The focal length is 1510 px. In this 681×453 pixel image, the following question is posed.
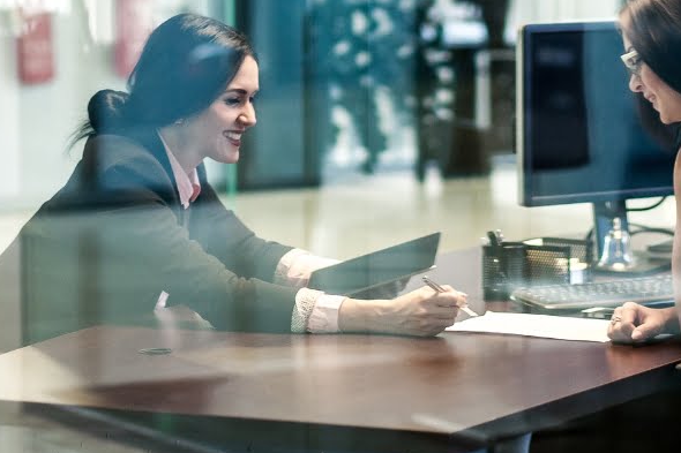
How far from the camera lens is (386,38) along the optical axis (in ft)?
18.7

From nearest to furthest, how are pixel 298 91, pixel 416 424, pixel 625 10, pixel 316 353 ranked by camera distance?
1. pixel 416 424
2. pixel 316 353
3. pixel 625 10
4. pixel 298 91

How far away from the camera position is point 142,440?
2.23 metres

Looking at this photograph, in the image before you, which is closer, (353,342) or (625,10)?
(353,342)

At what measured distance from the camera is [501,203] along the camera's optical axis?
4.11 metres

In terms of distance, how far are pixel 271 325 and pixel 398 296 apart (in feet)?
0.73

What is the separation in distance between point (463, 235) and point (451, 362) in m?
1.69

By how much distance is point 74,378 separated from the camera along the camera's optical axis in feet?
7.40

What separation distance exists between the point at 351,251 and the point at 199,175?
788mm

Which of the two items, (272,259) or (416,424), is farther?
(272,259)

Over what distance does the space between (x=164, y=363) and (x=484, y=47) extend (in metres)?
3.71

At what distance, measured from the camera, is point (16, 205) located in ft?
9.91

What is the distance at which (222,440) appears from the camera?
2.17 meters

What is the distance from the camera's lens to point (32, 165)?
3.12m

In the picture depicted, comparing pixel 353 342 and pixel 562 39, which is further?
pixel 562 39

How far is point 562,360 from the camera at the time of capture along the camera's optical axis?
2336mm

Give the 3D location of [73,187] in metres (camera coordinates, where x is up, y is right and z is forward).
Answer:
(0.07, -0.50, 2.83)

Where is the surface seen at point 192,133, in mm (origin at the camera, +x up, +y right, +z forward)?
(177, -281, 2845)

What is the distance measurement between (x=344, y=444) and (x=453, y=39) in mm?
3939

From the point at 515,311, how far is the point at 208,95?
28.3 inches

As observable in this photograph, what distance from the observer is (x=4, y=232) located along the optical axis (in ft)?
9.57

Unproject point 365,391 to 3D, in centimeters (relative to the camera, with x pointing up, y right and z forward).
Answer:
(-23, 4, 214)

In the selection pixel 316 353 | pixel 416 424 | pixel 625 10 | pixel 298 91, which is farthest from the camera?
pixel 298 91
